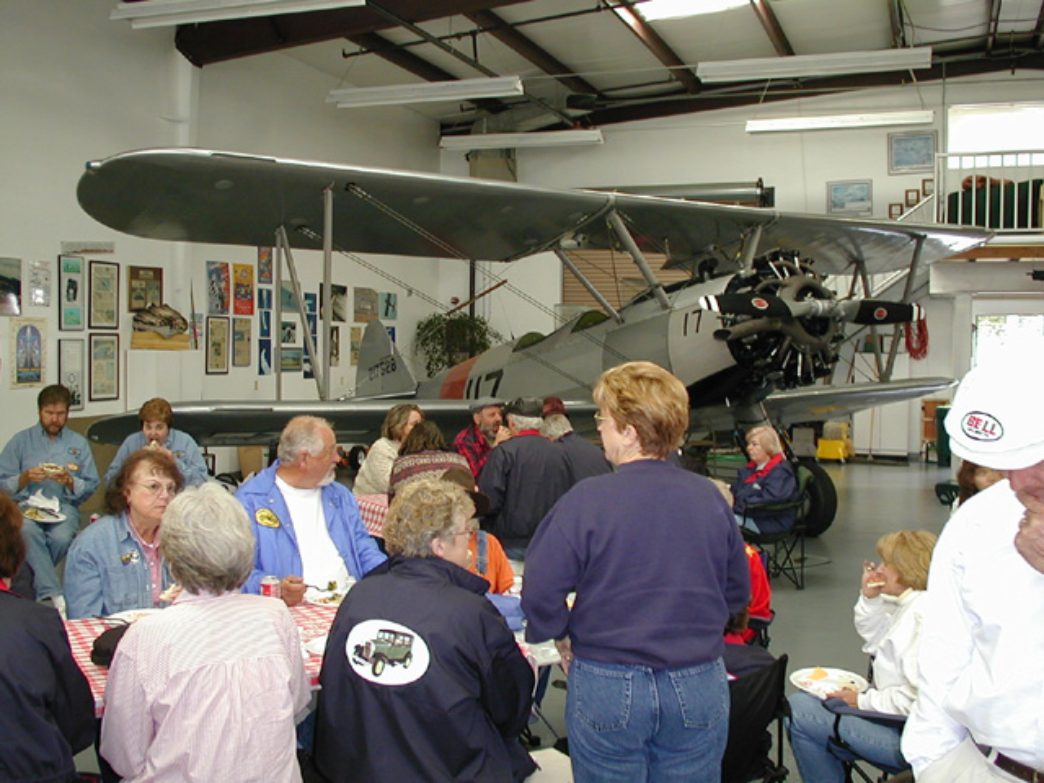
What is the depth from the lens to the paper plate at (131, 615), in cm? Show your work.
Edge pixels: (106, 619), (163, 610)
Physical size across the line of sight ≈ 16.7 cm
Apparent size = √((163 − 106)² + (619 − 610)²) = 58 px
Focal length ≈ 890 px
Distance = focal length × physical size ÷ apparent size = 890 × 16.7 ÷ 58 = 256.3 cm
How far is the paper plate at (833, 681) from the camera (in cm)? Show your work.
Edge pixels: (790, 683), (868, 683)
Physical size across the line of sight ≈ 24.8 cm
Apparent size = 868 − 790 = 78 px
Distance = focal length × physical size ÷ apparent size = 890 × 24.8 ÷ 78 = 283.0 cm
